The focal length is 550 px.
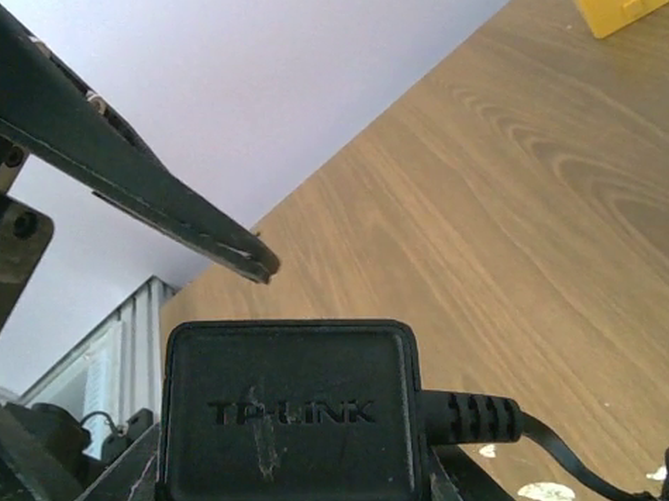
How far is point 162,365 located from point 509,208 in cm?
38.7

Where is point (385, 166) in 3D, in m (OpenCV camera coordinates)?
(0.048, -0.081, 0.540)

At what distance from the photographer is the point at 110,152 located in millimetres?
96

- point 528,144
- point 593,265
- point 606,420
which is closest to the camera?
point 606,420

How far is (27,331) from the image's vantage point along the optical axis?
2.296 feet

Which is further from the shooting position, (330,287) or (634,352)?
(330,287)

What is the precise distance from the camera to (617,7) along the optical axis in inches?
17.25

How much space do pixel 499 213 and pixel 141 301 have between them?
47.4 centimetres

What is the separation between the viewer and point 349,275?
477 mm

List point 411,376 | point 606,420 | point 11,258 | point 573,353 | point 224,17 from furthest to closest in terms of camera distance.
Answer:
point 224,17 > point 573,353 > point 606,420 > point 11,258 > point 411,376

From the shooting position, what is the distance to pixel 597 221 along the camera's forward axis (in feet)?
1.188

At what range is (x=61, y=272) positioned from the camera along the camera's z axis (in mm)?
665

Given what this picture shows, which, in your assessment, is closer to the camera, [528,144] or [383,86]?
[528,144]

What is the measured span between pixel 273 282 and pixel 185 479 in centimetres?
47.6

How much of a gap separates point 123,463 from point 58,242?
0.649 m

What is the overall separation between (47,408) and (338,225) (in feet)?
0.976

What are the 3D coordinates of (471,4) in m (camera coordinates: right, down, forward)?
(0.147, -0.267, 0.614)

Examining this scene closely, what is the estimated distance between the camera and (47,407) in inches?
16.39

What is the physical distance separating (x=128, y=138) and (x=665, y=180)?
1.089ft

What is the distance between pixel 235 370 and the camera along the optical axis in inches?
2.93

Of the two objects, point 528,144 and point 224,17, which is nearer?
point 528,144

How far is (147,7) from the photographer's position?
1.724 ft

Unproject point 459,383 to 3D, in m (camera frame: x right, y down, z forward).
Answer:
(0.078, 0.084, 0.352)
